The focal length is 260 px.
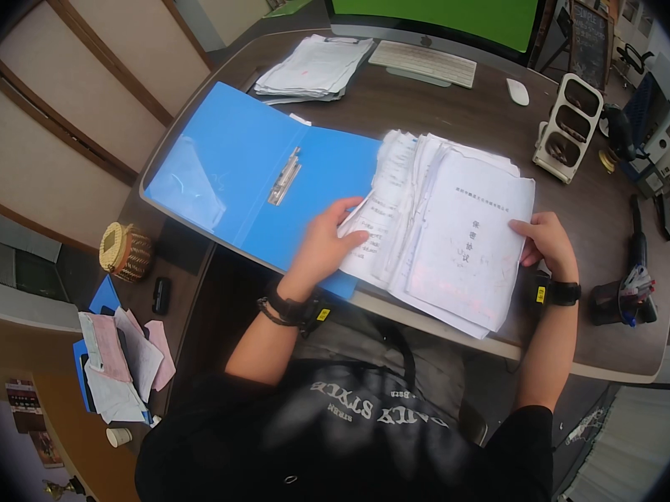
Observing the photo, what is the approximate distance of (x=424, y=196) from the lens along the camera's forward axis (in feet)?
1.393

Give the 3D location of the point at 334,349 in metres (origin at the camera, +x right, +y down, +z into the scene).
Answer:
(-0.001, 0.199, 0.500)

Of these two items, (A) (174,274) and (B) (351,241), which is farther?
(A) (174,274)

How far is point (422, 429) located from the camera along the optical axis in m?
0.275

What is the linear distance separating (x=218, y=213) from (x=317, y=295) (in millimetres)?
270

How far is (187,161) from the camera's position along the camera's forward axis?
0.468m

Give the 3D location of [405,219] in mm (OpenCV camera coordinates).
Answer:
(119, -54, 422)

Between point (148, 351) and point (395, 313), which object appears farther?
point (148, 351)

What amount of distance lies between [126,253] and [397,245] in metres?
0.730

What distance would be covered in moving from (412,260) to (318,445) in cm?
29.3

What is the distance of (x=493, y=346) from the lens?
355 mm

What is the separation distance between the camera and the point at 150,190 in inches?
17.07

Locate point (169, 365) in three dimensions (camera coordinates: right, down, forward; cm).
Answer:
(-47.8, 33.0, 58.1)

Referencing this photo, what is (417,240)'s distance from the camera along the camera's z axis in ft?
1.313

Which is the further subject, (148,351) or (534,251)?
(148,351)

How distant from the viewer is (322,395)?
0.308 m

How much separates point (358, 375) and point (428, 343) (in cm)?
19.4

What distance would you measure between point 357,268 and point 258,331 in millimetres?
178

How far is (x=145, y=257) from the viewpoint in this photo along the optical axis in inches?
24.83

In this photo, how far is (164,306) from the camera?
63.5 centimetres

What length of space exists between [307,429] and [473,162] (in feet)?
1.679
